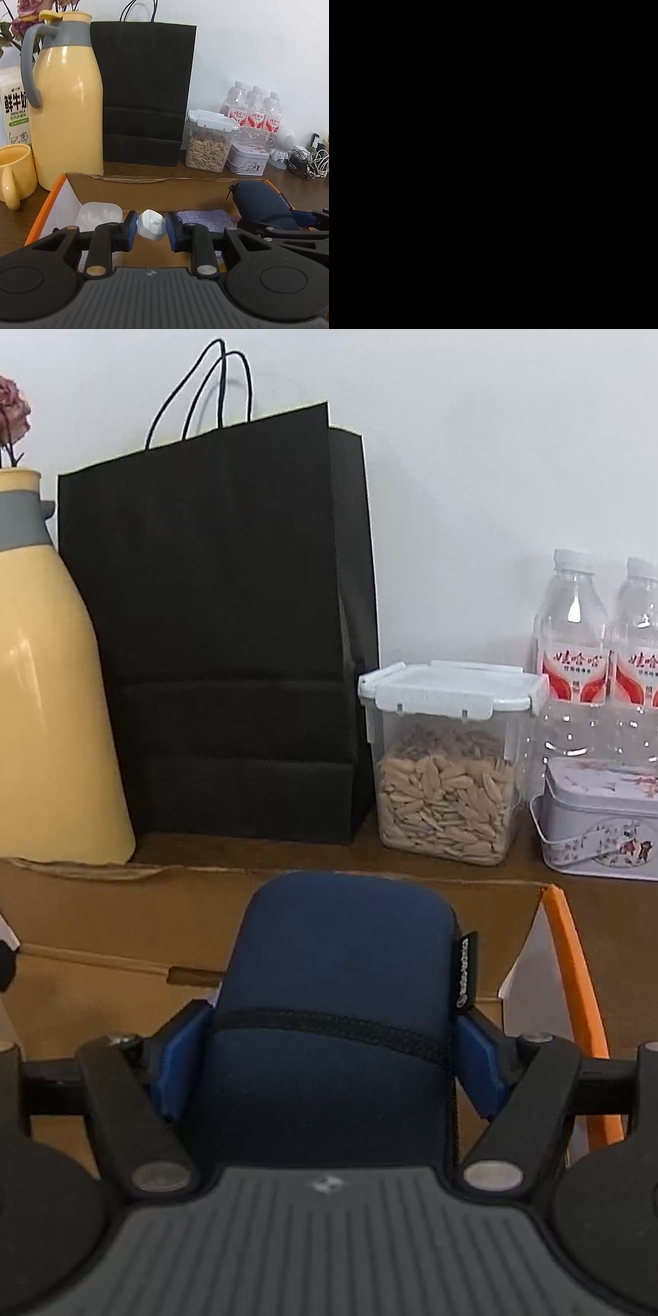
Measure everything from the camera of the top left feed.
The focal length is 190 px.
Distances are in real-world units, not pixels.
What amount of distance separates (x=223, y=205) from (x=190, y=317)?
0.29 m

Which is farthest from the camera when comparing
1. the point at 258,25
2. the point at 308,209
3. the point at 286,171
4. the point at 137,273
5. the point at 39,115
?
the point at 286,171

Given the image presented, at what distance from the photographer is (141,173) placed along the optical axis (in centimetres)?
41.6

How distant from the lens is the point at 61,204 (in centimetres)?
20.5

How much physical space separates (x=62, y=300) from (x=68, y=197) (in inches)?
8.57

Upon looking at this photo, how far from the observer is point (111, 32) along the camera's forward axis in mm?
322

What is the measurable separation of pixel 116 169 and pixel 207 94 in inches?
12.73

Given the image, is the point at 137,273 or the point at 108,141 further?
the point at 108,141

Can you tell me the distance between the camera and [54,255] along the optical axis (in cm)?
6.0

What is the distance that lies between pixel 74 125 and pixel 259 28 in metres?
0.57

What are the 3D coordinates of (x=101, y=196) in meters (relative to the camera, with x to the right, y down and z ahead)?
(-0.092, 0.047, 0.265)

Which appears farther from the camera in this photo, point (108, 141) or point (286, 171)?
point (286, 171)

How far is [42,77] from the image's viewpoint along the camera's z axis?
0.21m

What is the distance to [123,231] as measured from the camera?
0.10 metres

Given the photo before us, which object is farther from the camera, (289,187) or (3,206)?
(289,187)

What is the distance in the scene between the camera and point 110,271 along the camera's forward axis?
59 millimetres

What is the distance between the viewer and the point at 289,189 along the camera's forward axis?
0.43m

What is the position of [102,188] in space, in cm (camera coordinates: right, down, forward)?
(-8.8, 3.5, 26.0)

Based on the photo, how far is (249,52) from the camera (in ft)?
1.45

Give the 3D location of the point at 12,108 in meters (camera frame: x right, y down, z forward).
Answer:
(-0.322, -0.123, 0.293)

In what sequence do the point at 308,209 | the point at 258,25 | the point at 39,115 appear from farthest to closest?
the point at 258,25, the point at 308,209, the point at 39,115

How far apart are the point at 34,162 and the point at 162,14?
0.47 metres

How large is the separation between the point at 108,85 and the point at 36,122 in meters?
0.18
